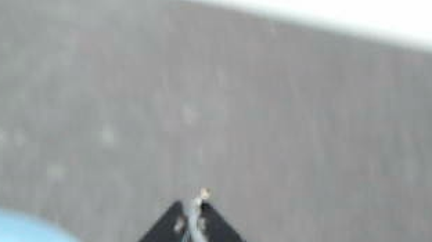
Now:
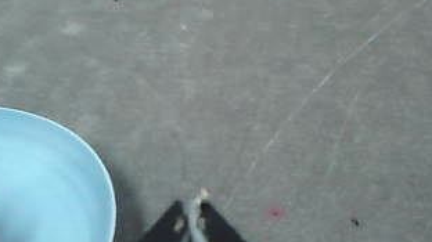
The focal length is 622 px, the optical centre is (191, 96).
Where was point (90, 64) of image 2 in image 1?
[119, 178]
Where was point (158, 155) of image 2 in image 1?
out of view
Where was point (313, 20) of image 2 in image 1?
[310, 171]
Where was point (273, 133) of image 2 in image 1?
out of view
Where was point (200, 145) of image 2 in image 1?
out of view
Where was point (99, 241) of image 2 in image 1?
out of view
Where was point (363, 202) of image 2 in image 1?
out of view
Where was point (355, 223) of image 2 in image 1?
out of view
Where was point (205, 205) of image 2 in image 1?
on the gripper
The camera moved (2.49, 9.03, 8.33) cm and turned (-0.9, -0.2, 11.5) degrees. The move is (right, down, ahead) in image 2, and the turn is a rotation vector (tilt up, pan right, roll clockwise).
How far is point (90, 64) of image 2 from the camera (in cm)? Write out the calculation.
Match in image 1: (119, 178)
Lens distortion: small
Without the rotation = (119, 178) rotated by (0.9, 0.2, -11.5) degrees = (138, 181)
Parallax in y = 181 − 64 = 117 px
Pixels from centre = 181 − 96 = 85 px
Depth = (focal length × move down − pixels from centre × move ahead) ÷ parallax = (622 × 9.03 − 85 × 8.33) ÷ 117 = (5616.66 − 708.05) ÷ 117 = 4908.61 ÷ 117 = 42.0 cm
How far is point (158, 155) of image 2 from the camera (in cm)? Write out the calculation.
Match in image 1: out of view, so can't triangulate
Estimated depth ≈ 33.9 cm
